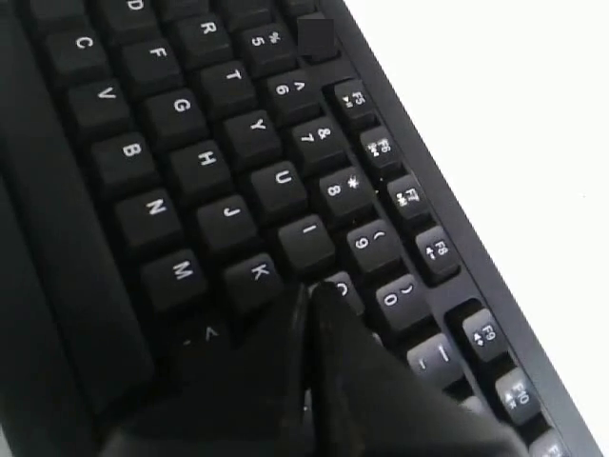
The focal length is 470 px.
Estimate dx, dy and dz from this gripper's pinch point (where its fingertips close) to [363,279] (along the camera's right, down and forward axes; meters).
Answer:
(0.016, -0.013, 0.018)

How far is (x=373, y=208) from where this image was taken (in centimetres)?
14.9

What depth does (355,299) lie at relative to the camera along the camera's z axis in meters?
0.136

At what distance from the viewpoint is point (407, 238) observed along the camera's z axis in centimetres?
14.7

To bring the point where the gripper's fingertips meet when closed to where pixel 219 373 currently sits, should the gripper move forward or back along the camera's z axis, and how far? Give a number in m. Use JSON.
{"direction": "back", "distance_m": 0.047}

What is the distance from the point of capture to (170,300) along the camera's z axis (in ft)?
0.406

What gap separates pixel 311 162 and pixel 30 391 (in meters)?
0.096

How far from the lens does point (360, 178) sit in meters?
0.149

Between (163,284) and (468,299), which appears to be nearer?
(163,284)

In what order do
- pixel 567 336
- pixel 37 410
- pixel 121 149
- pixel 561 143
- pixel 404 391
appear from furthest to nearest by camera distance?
1. pixel 561 143
2. pixel 567 336
3. pixel 121 149
4. pixel 37 410
5. pixel 404 391

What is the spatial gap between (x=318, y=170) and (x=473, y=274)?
6.0 centimetres

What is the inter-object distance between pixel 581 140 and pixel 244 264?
0.172m

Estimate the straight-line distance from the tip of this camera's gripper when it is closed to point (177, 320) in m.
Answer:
0.035

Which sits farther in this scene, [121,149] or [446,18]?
[446,18]

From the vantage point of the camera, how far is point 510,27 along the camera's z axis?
0.741ft

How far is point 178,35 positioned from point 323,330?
10.9 centimetres

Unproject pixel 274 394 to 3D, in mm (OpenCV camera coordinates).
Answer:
(-4, 26, 66)

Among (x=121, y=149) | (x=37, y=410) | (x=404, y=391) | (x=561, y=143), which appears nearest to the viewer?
(x=404, y=391)

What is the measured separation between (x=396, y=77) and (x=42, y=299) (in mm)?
152

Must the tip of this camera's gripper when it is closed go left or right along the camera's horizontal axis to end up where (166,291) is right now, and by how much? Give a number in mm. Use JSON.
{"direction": "left", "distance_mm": 38}

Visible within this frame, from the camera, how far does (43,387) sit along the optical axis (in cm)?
11.4

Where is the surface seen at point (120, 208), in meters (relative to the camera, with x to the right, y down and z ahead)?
(-0.050, 0.000, 0.128)

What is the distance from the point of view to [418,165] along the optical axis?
0.158 m

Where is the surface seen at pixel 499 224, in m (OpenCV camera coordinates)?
(0.078, 0.006, 0.188)

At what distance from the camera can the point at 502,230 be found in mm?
187

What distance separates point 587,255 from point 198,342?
0.162 metres

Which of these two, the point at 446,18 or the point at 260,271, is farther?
the point at 446,18
